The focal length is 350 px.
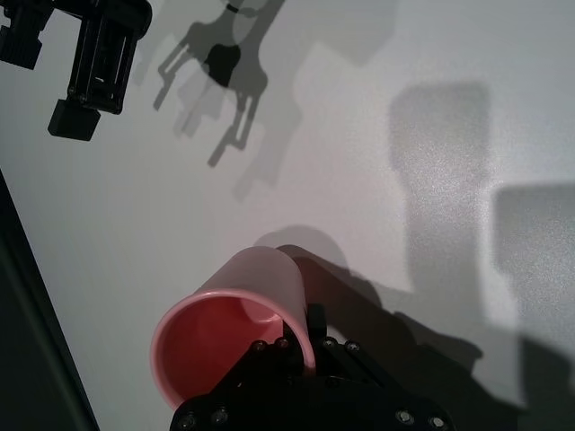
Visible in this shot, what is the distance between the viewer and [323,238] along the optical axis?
0.231 m

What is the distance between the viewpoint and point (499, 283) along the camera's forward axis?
0.181m

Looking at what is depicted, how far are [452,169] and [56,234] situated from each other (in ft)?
1.352

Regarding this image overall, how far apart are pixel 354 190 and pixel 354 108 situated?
0.051m

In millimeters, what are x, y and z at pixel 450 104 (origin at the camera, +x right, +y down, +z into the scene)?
(90, -60, 191)

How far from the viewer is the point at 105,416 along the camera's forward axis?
36.1 cm

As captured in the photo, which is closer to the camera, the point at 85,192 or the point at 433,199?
the point at 433,199

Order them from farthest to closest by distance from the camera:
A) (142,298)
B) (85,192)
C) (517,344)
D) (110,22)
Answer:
(85,192) > (142,298) > (517,344) > (110,22)

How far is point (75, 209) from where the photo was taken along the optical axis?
376 mm

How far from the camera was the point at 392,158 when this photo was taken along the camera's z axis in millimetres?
207

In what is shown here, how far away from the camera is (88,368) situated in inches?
14.74

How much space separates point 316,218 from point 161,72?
0.193 metres

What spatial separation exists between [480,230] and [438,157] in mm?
45

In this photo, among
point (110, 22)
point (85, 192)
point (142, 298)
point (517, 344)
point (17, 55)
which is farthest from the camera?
point (85, 192)

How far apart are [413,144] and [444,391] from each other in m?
0.141

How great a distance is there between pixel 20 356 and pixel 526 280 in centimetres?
97.3

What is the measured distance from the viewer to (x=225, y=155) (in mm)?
270

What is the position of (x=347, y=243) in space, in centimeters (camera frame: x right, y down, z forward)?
(4.0, 1.8, 22.3)

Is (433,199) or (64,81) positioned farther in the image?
(64,81)

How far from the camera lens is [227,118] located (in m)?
0.268

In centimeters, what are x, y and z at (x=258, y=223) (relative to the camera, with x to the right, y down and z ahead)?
(-1.9, 0.6, 25.7)

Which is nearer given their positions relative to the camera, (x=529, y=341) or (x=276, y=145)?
(x=529, y=341)

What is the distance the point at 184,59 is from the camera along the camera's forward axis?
0.290 metres
